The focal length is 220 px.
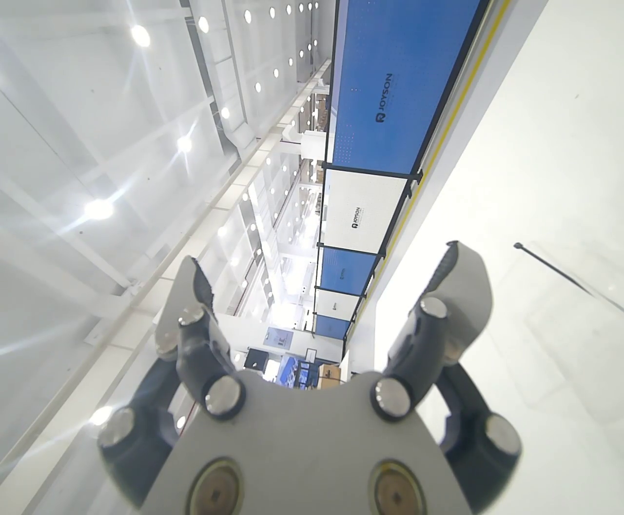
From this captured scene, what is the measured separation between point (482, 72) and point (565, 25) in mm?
1824

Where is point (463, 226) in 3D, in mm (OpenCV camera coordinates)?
(232, -25, 370)

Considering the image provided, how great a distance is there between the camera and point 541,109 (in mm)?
247

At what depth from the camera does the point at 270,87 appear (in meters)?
4.798

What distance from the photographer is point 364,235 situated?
3145 millimetres

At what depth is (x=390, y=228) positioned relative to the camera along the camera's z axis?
2.964 meters

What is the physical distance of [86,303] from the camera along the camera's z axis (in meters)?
2.585

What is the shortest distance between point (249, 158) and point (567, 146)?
17.104 ft

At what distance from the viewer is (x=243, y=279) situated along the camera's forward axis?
5.297 metres

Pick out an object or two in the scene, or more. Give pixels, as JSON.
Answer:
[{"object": "zip tie", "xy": [560, 274]}]

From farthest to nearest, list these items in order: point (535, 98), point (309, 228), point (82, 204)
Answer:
1. point (309, 228)
2. point (82, 204)
3. point (535, 98)

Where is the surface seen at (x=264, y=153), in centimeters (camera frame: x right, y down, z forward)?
(-139.7, -191.0, 473.7)

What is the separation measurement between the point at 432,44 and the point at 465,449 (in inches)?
73.28

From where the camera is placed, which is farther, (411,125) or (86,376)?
(86,376)

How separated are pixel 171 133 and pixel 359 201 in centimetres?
286.8

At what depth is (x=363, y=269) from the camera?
3618mm

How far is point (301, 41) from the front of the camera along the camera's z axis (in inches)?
217.89

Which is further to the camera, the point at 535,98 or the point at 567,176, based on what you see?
the point at 535,98
